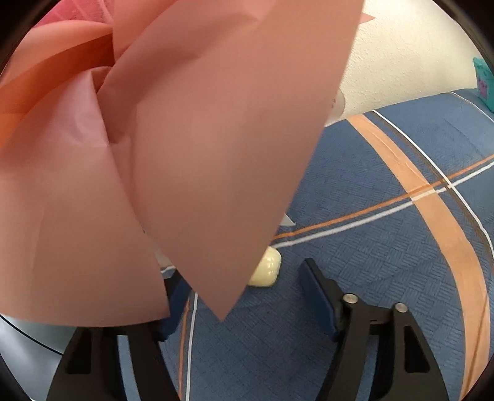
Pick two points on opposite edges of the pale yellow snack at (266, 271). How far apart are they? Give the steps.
True size ≈ 3.0 cm
Edge pixels: (258, 287), (278, 251)
Size in the image = √((278 − 258)² + (287 − 251)²) = 41 px
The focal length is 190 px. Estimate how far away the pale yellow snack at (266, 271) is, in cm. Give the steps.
Depth = focal length × true size / size in the image = 190 × 3.0 / 41 = 13.9 cm
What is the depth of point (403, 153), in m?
0.13
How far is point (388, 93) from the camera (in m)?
0.18
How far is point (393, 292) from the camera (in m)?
0.08
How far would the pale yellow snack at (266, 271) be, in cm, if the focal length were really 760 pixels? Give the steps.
Depth = focal length × true size / size in the image = 760 × 3.0 / 41 = 55.6 cm
